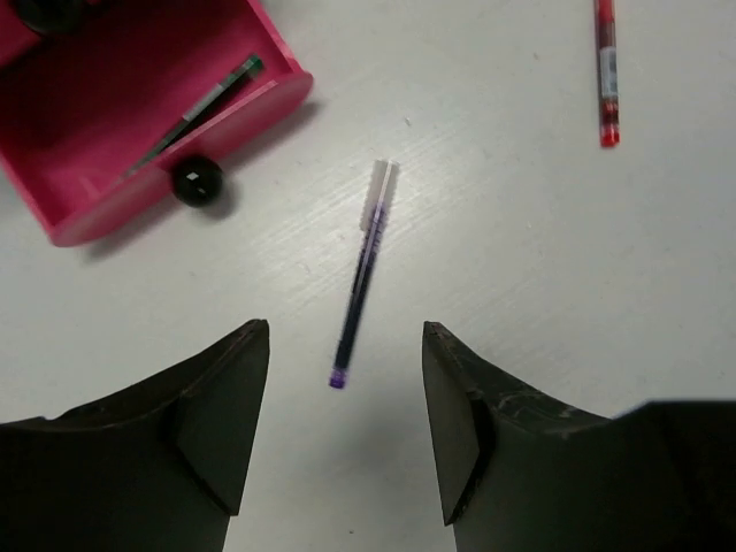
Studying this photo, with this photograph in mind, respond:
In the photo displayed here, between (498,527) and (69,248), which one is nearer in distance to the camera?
(498,527)

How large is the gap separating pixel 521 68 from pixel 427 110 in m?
0.065

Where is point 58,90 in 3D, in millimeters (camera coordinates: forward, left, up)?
(285, 193, 122)

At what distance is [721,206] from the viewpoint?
271mm

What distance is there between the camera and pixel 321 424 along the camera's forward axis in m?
0.276

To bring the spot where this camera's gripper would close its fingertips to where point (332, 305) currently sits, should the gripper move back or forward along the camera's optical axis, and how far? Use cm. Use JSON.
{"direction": "forward", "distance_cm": 13.0}

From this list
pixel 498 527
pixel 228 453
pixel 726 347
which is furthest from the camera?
pixel 726 347

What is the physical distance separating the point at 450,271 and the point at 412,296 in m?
0.028

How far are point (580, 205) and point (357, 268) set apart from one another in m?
0.142

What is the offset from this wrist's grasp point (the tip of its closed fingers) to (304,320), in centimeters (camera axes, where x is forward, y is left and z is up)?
(13.0, 2.9, -0.8)

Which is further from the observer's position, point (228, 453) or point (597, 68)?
point (597, 68)

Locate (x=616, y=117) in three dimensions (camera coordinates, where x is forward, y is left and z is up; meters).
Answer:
(0.271, -0.156, 0.099)

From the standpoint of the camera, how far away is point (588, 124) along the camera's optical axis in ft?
0.911

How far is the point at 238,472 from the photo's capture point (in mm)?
116

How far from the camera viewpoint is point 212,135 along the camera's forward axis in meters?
0.252

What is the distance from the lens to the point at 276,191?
0.935ft

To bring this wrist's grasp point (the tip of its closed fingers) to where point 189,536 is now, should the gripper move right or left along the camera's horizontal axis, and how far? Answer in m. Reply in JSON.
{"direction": "left", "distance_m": 0.027}

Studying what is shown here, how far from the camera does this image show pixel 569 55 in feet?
0.920

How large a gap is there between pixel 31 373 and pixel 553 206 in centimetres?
34.6

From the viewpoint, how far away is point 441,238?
0.913 feet

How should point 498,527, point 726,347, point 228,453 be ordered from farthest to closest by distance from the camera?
point 726,347
point 228,453
point 498,527

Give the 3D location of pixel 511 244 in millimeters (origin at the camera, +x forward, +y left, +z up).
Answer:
(276, -93, 22)

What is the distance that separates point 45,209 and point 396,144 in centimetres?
21.0

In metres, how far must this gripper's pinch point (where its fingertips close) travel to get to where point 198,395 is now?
0.067

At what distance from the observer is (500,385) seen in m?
0.090

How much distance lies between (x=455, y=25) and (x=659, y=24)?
126mm
